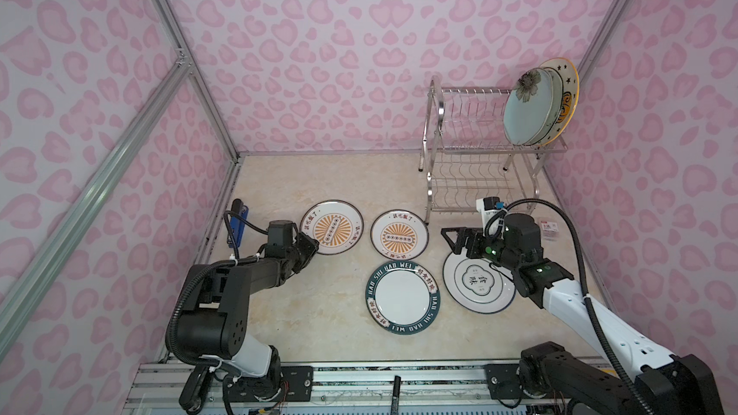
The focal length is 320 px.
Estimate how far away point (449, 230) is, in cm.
78.3
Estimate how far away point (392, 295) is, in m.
0.876
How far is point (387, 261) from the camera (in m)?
0.937
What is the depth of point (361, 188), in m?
1.127
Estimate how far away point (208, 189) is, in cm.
110.4
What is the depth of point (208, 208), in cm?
111.2
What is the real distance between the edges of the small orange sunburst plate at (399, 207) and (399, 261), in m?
0.178
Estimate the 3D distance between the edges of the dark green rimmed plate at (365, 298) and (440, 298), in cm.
20.0
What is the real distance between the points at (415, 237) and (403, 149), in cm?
40.1
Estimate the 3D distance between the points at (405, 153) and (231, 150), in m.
0.663
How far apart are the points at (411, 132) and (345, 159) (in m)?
0.266
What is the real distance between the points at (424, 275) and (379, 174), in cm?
41.3
